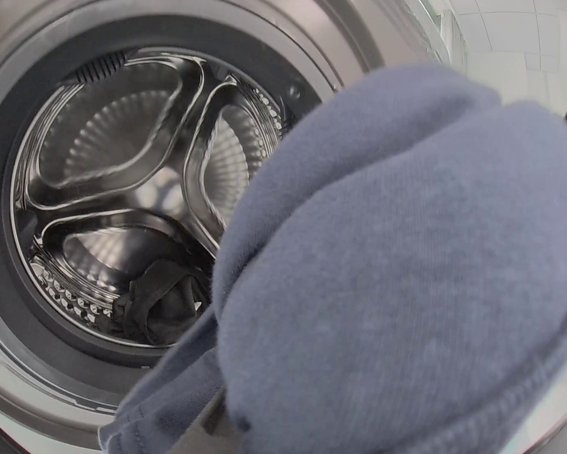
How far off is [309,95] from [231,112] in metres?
0.312

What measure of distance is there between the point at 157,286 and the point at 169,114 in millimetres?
285

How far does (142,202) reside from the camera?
33.3 centimetres

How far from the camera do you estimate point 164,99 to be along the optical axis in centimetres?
31.8

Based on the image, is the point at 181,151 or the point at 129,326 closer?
the point at 129,326

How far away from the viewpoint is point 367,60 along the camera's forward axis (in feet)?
0.530

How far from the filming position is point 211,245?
44.0 cm

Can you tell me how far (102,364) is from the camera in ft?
0.457

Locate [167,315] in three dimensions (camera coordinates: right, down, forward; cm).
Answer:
(-14.6, 11.0, 23.9)

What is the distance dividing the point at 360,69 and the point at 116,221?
0.417 metres

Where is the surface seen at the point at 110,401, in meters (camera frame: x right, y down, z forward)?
(-0.145, 0.146, 0.116)

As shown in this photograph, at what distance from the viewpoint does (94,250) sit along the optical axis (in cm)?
32.5

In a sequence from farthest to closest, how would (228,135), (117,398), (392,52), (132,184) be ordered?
(228,135), (132,184), (392,52), (117,398)

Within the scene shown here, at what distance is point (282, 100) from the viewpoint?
0.583ft

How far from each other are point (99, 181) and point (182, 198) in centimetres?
14.9

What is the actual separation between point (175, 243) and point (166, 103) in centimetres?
26.0

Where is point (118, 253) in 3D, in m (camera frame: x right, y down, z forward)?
(-0.315, 0.047, 0.351)

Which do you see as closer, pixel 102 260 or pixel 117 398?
pixel 117 398

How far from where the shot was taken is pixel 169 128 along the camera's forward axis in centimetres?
32.9

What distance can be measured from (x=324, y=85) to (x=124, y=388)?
303 millimetres

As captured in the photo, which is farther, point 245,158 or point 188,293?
point 245,158

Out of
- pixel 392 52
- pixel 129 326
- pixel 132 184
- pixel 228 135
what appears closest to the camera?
pixel 392 52

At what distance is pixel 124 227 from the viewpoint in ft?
1.105
